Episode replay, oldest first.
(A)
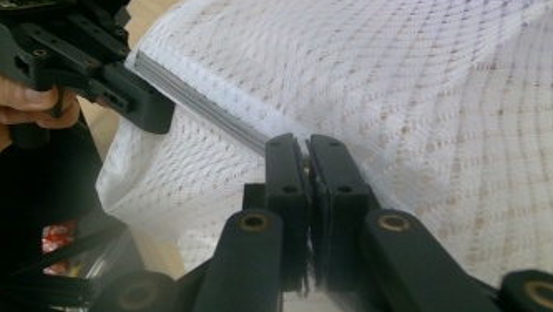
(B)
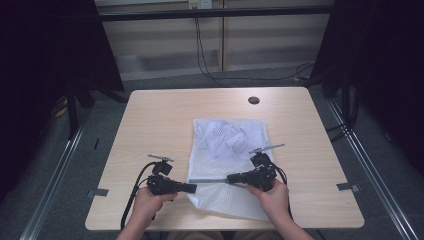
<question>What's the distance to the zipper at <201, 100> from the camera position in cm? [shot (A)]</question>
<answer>about 14.0 centimeters</answer>
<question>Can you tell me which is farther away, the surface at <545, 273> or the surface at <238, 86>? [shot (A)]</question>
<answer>the surface at <238, 86></answer>
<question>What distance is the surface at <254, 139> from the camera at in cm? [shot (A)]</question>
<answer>about 12.6 centimeters</answer>
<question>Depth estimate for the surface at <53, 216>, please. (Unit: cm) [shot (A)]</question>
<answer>about 133.5 centimeters</answer>
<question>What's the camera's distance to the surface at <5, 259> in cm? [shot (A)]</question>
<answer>about 129.9 centimeters</answer>
